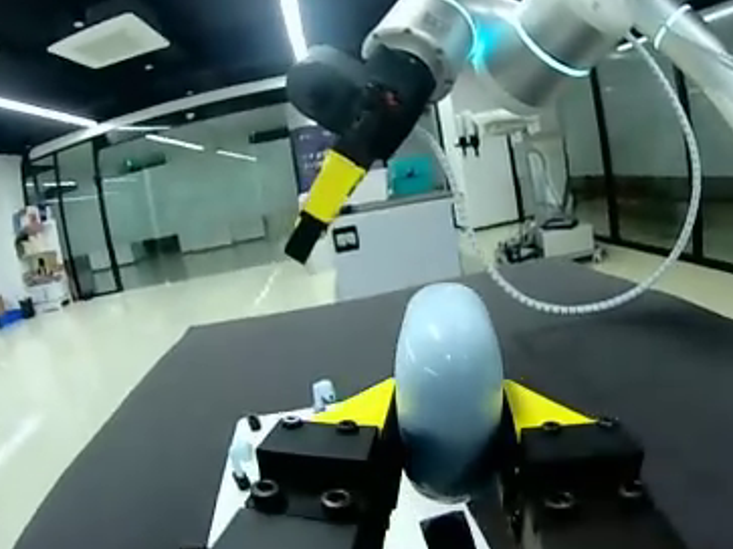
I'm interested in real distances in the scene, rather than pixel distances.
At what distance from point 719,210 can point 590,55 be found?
2.328 meters

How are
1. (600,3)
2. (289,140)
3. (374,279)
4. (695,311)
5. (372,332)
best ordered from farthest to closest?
1. (289,140)
2. (374,279)
3. (372,332)
4. (695,311)
5. (600,3)

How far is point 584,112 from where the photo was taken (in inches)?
115.44

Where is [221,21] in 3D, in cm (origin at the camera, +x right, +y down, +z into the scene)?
(-147.4, -222.5, 326.8)

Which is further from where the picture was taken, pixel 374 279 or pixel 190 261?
pixel 190 261

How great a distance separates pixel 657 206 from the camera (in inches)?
92.17

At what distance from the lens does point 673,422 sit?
220mm

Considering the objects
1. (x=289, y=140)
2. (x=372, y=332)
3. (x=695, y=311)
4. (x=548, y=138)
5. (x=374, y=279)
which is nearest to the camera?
(x=695, y=311)

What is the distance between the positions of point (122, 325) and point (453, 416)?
3.976m

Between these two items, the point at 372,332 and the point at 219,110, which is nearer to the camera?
the point at 372,332

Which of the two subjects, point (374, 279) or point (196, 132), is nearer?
point (374, 279)

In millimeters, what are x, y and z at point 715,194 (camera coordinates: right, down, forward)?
(1965, -415, 1788)

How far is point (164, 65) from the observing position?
3.921 metres

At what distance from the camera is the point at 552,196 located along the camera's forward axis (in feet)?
8.704

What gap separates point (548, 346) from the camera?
39.5 cm

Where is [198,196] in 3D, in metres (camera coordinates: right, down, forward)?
(-2.043, -0.857, 4.776)

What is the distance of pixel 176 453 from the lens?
1.079ft

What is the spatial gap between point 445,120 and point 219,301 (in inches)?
110.12

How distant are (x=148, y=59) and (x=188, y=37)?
63.1cm

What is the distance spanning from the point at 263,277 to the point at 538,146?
2.892m

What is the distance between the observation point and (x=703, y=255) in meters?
1.978

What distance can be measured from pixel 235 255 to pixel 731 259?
4.702 metres

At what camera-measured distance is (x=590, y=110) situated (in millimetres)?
2839
